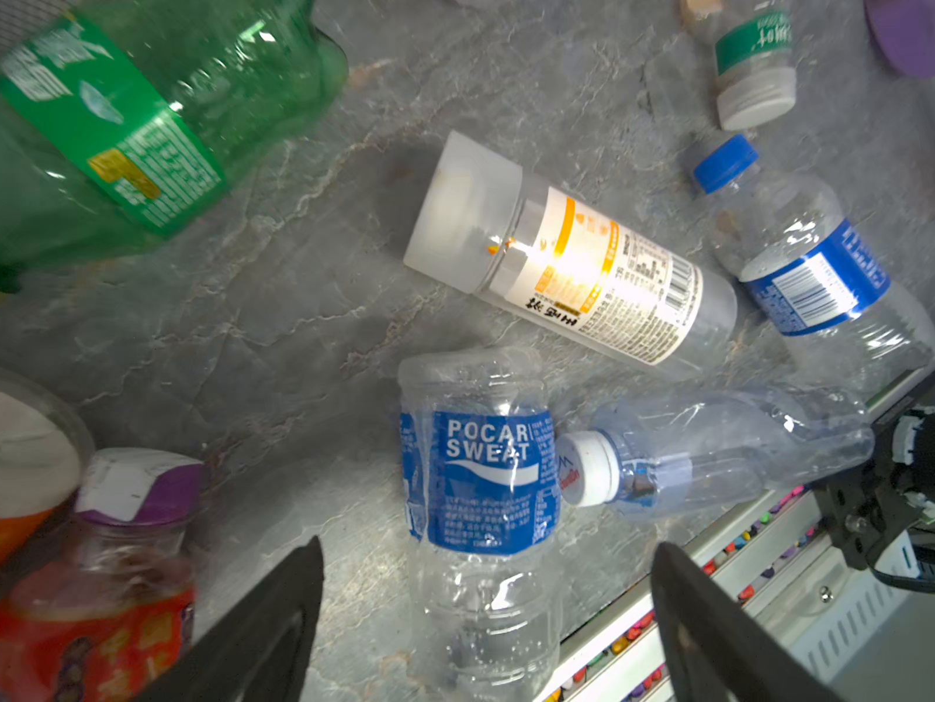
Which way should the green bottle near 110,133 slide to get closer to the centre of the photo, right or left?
Right
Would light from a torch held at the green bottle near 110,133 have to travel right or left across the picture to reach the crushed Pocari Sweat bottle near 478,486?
Right
